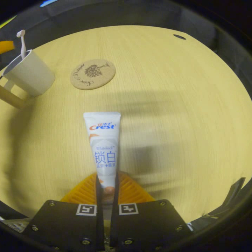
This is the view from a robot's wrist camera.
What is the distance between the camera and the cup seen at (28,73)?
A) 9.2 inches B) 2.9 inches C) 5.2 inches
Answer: C)
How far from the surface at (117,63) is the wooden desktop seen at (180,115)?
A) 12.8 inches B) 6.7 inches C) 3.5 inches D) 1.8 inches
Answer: B)
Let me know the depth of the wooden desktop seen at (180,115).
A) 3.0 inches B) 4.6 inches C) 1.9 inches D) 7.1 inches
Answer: D)
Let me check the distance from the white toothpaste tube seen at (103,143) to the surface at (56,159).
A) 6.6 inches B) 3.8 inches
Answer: B)
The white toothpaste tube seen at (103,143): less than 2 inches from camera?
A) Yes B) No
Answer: B)
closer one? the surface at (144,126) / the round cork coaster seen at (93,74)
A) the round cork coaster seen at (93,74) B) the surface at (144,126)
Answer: B)
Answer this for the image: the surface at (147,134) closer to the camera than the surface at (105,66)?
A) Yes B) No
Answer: A)
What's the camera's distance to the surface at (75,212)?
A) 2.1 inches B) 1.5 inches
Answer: A)
